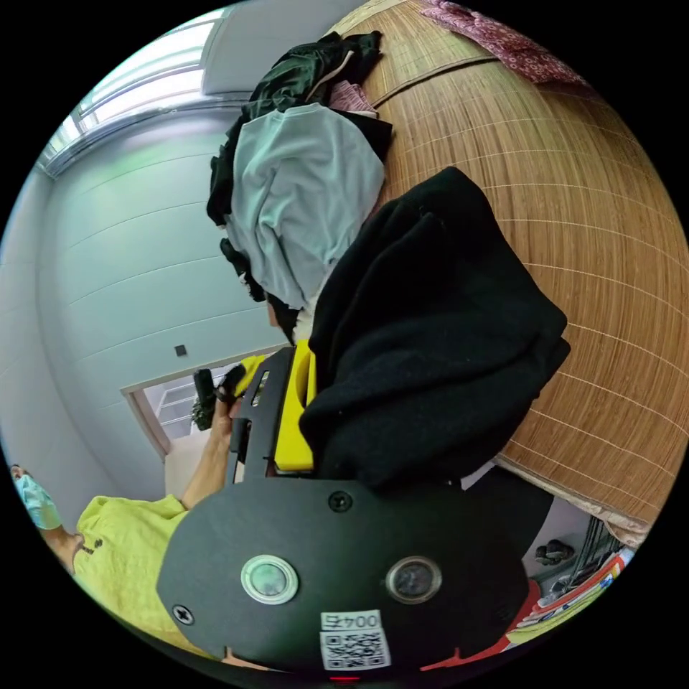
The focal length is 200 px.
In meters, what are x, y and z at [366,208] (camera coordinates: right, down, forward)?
(0.052, -0.326, 0.397)

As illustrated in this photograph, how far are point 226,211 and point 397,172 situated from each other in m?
0.518

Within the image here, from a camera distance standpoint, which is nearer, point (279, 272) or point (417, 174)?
point (417, 174)

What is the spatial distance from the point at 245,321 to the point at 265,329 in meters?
0.220

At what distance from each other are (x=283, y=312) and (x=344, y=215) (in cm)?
56.0

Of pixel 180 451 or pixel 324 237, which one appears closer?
pixel 324 237

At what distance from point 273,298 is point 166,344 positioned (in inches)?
57.99

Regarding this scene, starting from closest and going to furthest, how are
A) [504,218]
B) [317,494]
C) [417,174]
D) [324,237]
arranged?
[317,494] → [504,218] → [417,174] → [324,237]

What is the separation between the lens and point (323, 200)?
41.7 cm

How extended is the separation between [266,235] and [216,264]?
1447mm

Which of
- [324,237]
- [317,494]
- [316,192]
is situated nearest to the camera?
[317,494]

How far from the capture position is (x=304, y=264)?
0.579 meters

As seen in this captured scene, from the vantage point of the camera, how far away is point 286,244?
540 millimetres

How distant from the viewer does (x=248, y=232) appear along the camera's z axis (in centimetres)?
52.5

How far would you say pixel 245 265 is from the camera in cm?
65.1

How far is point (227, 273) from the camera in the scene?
1602mm

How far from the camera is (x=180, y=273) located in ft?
4.412

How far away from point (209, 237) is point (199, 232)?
0.353ft

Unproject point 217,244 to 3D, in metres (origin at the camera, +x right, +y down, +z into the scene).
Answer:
(-1.155, -0.949, 1.453)

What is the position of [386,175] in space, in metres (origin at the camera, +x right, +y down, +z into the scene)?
(0.094, -0.386, 0.340)

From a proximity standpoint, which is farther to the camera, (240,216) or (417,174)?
(240,216)

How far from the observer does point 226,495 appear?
0.044 metres

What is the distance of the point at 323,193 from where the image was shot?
1.317 ft
